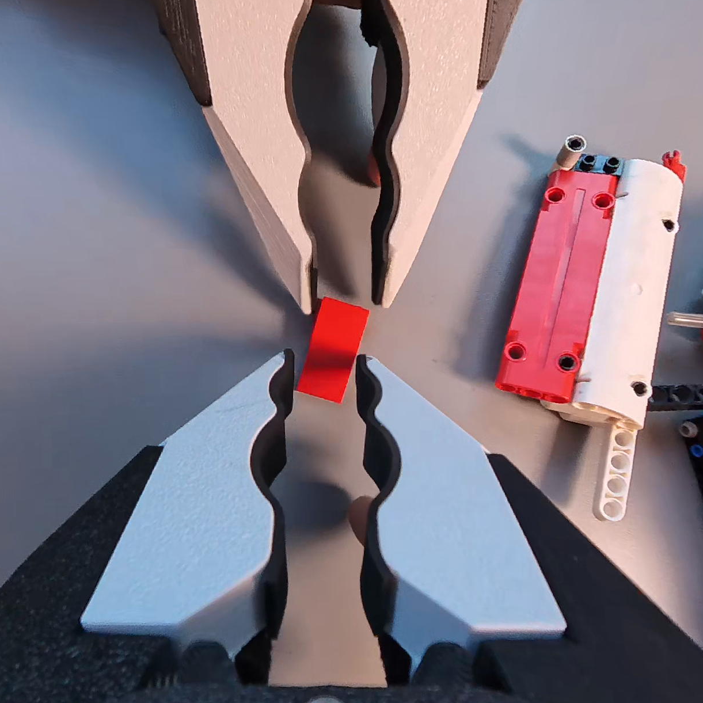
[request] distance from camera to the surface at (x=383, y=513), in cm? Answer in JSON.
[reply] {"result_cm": 7.8}
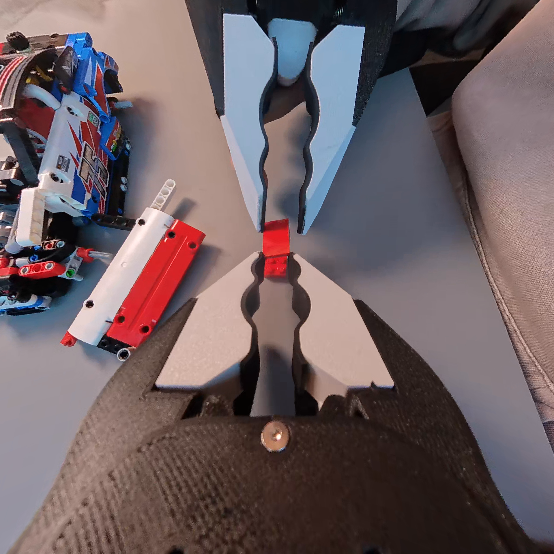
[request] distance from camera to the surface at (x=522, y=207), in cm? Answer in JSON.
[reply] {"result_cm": 14.0}
